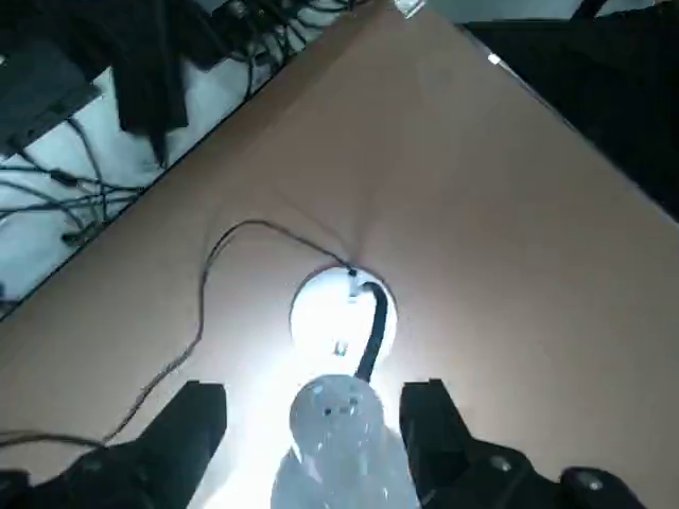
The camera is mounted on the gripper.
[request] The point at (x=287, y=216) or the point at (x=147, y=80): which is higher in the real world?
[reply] point at (x=147, y=80)
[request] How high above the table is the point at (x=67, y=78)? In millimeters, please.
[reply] 30
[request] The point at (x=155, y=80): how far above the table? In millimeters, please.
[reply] 56
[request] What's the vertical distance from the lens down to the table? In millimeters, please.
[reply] 549
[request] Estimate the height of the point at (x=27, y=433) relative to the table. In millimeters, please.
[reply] 0
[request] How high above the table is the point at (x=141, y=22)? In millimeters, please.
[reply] 69
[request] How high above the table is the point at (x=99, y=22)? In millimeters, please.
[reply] 59
